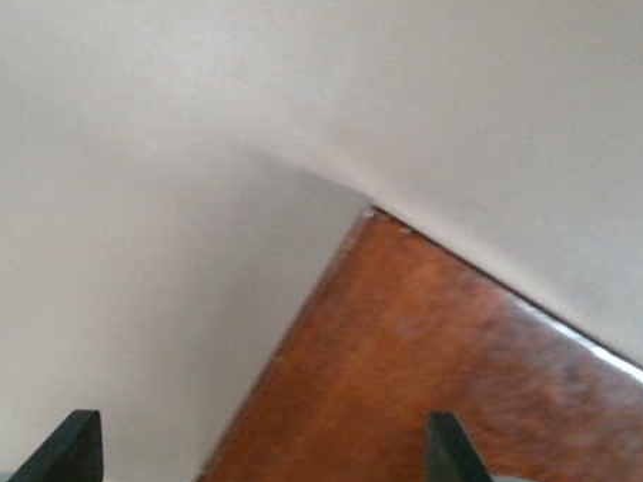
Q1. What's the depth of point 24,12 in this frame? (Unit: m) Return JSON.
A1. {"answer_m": 0.554}

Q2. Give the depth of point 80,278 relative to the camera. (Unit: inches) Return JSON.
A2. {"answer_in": 22.7}

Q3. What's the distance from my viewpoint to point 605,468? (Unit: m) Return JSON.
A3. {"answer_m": 0.340}

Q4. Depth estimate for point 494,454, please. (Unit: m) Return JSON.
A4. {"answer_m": 0.344}

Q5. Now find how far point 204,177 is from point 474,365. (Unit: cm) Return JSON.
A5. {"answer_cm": 33.2}

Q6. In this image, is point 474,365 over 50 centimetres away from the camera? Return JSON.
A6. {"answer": false}

